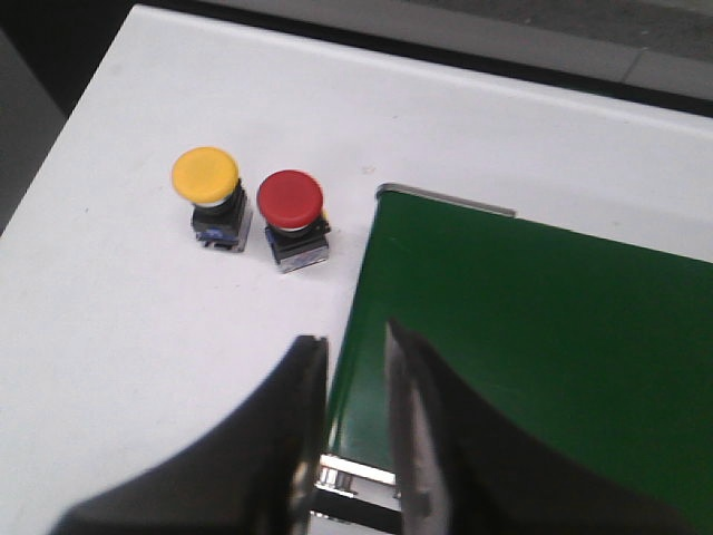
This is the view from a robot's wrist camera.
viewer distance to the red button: 31.2 cm
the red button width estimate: 3.7 cm
